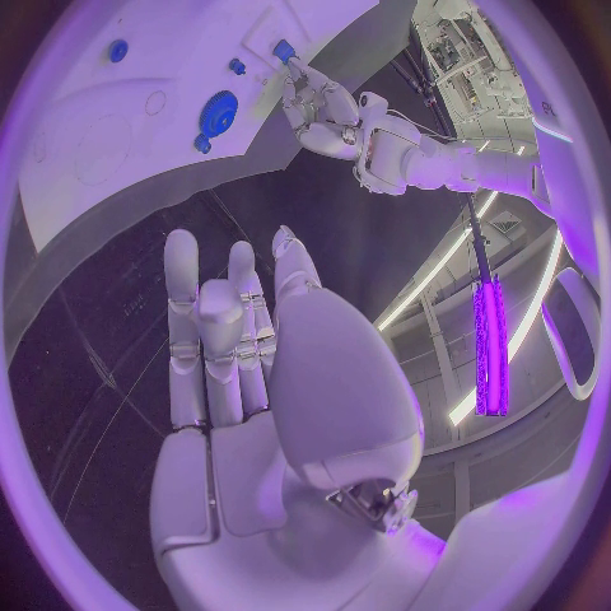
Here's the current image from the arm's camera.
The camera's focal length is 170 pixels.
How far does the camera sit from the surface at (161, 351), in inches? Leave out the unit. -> 21.7
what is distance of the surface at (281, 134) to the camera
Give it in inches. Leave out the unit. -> 15.4
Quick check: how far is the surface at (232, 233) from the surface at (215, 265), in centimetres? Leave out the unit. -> 17.7
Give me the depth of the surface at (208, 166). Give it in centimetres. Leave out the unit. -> 25.8
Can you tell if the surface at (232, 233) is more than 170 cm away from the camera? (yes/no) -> No
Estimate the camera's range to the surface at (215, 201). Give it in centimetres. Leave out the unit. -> 74.6
